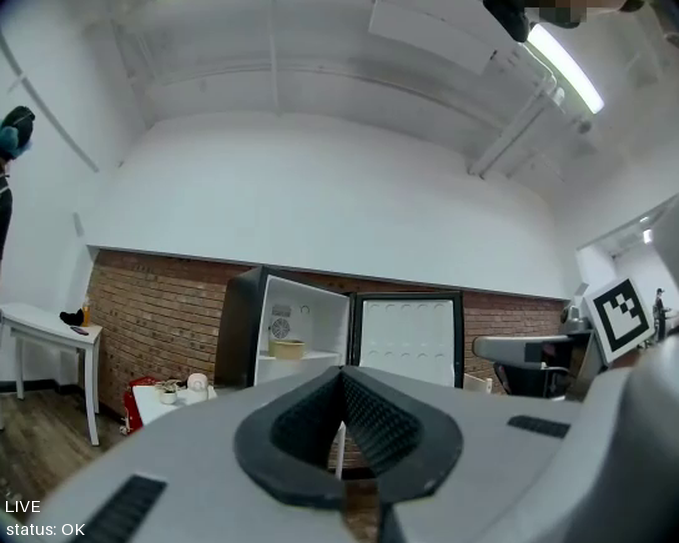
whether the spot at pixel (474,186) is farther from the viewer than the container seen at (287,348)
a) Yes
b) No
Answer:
a)
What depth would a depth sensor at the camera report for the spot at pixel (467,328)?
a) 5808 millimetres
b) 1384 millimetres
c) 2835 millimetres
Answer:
b)
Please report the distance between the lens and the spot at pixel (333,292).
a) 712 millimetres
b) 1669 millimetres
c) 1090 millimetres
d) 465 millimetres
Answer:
a)
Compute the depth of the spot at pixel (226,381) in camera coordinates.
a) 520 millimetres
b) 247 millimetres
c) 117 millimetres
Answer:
a)
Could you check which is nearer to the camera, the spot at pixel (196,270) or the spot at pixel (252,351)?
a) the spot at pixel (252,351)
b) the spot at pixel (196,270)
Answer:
a)
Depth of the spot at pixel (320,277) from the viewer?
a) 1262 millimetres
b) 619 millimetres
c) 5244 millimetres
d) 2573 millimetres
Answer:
a)
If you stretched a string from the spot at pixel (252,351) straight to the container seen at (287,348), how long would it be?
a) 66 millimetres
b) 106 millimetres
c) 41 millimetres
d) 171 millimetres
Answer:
b)
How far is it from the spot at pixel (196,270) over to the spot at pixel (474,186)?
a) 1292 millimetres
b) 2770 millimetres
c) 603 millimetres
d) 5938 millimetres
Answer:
b)
